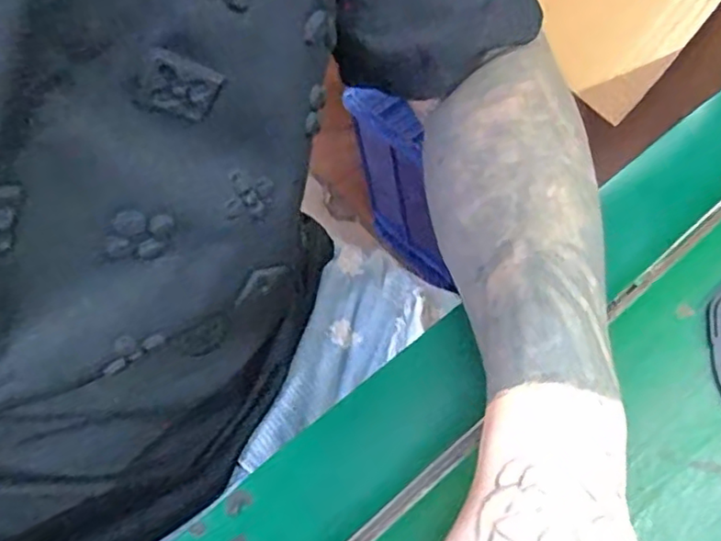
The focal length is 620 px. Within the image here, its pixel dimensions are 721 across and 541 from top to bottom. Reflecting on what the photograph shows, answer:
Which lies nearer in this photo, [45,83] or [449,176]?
[45,83]

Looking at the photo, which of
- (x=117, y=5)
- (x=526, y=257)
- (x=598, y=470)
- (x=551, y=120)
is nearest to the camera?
(x=598, y=470)

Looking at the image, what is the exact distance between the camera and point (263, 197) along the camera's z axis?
0.28 m

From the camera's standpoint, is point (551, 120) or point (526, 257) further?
point (551, 120)

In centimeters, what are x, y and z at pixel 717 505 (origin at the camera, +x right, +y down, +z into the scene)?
(15.3, 10.1, 23.4)

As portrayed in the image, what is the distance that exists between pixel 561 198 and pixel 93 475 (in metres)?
0.27

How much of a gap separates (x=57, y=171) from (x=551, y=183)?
0.590 feet

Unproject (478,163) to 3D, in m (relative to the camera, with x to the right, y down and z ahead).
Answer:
(0.054, -0.047, 0.271)

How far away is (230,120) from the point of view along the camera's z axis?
254 mm

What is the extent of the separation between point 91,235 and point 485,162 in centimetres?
15.6

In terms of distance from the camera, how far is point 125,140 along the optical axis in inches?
9.50

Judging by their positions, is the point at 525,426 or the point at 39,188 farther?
the point at 39,188

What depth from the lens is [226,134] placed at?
0.26m

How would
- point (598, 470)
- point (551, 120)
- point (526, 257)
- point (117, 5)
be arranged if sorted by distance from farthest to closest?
point (551, 120) → point (526, 257) → point (117, 5) → point (598, 470)

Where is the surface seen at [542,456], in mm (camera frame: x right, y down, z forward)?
(60, 61, 191)

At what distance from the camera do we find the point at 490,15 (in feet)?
0.95

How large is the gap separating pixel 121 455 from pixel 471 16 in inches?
10.99

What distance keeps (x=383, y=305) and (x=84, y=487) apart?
0.22 meters

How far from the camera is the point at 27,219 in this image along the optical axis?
23.6 cm

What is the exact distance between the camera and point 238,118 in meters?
0.26

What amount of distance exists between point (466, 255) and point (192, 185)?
11.1cm

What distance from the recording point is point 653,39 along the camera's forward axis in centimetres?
46.2

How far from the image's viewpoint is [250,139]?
26.4 cm
